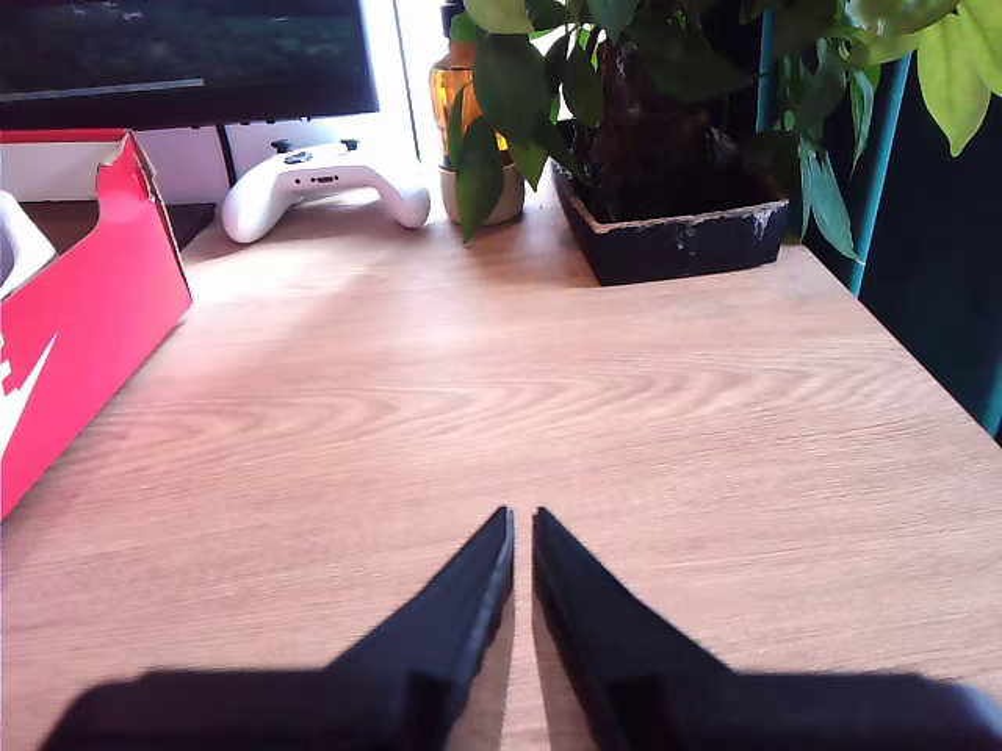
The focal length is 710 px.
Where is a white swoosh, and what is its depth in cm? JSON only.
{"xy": [11, 402], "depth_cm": 31.3}
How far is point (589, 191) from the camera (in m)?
0.480
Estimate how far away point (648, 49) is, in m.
0.417
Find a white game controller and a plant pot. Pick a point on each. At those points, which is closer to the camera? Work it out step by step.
White game controller: at (293, 176), depth: about 54.5 cm
Plant pot: at (736, 238), depth: about 43.2 cm
Depths: 43.2 < 54.5
Closer to the camera: plant pot
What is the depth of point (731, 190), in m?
0.493
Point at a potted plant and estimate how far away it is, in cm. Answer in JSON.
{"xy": [666, 199], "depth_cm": 49.8}
